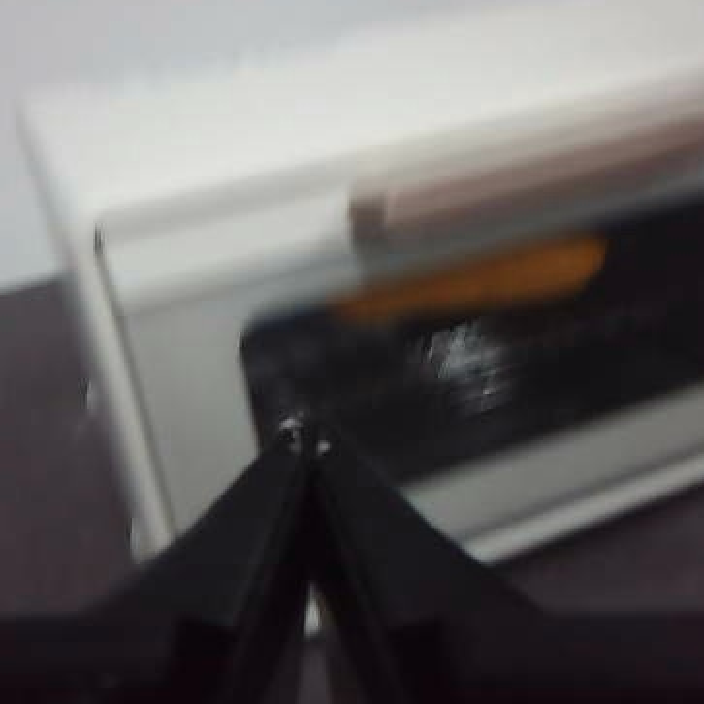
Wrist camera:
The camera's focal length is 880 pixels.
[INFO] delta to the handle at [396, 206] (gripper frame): right: 23 millimeters, then up: 2 millimeters, then forward: 132 millimeters
